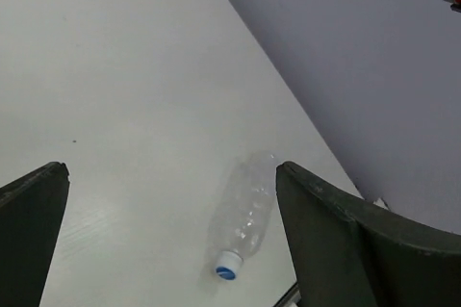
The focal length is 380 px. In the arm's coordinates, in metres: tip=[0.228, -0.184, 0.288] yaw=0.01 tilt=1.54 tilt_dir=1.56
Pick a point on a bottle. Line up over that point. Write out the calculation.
Bottle: pixel (248, 200)
Spot straight below the gripper: (13, 301)
Error right in the picture ≈ 0.285 m
Error up in the picture ≈ 0.165 m
Picture right, in the arm's axes = (cos(yaw), sin(yaw)) = (cos(0.01), sin(0.01)) = (1.000, 0.010)
Picture up, in the arm's axes = (-sin(yaw), cos(yaw)) = (-0.010, 1.000)
Move = error right × picture right + error up × picture up = 0.285 × (1.000, 0.010) + 0.165 × (-0.010, 1.000) = (0.283, 0.168) m
Target = tip + move = (0.228, -0.184) + (0.283, 0.168) = (0.511, -0.016) m
Distance to move = √(0.283² + 0.168²) = 0.329 m
Lined up already (within 0.02 m)? 0.329 ≥ 0.02, so no
